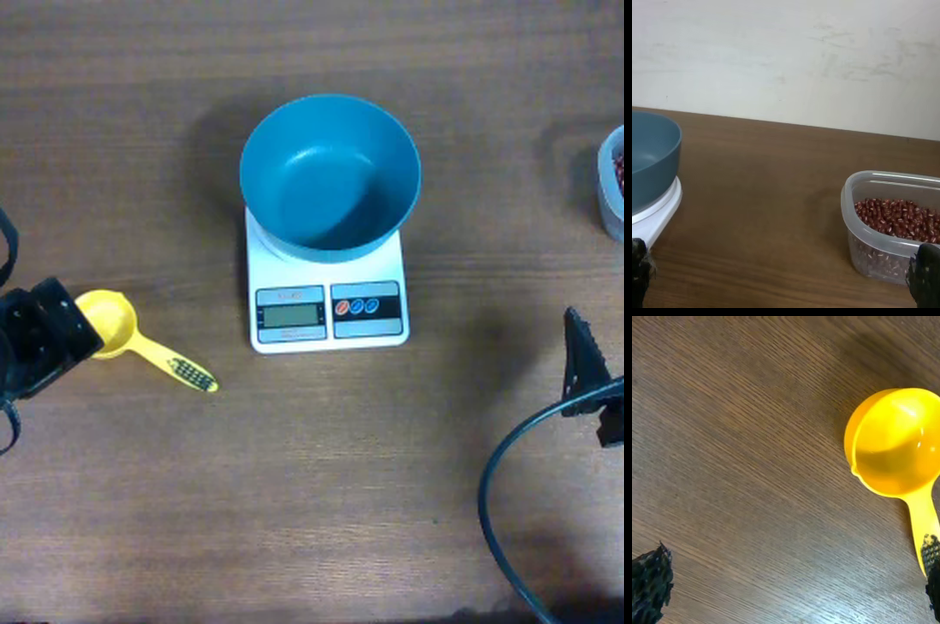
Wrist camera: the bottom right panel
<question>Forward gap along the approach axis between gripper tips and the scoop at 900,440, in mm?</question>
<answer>110</answer>
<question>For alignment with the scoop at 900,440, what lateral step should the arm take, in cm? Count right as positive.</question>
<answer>+6.6</answer>
